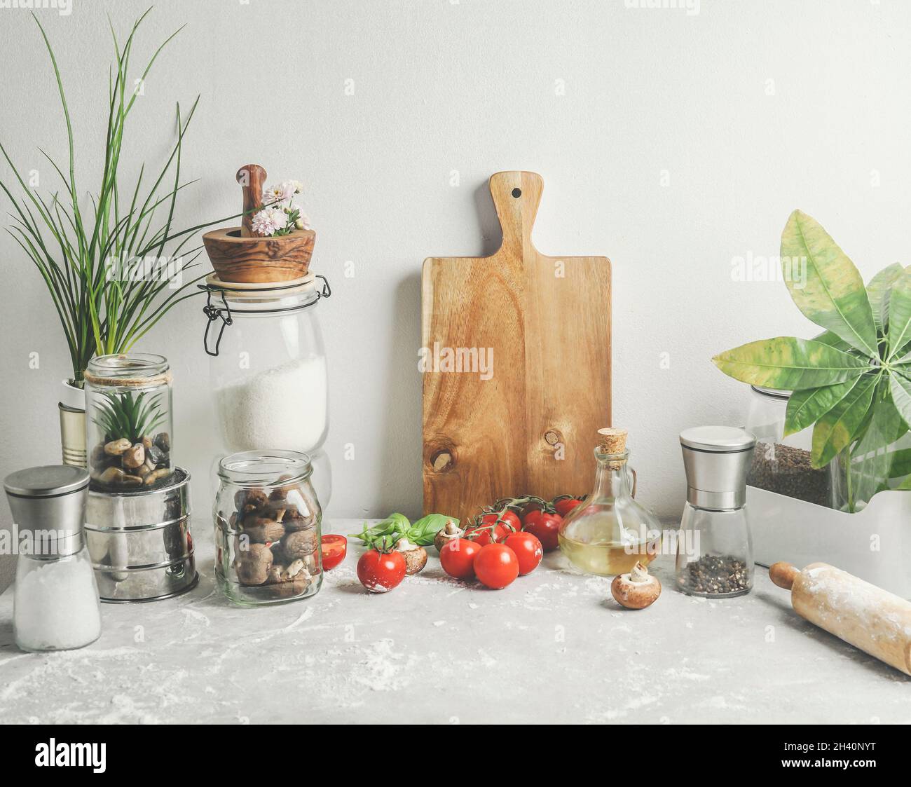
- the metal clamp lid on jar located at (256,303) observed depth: 118.0cm
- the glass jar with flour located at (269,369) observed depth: 119.3cm
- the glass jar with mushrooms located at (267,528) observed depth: 110.4cm
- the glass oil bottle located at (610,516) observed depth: 116.2cm
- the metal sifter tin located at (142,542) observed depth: 111.8cm
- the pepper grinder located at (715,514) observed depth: 112.3cm
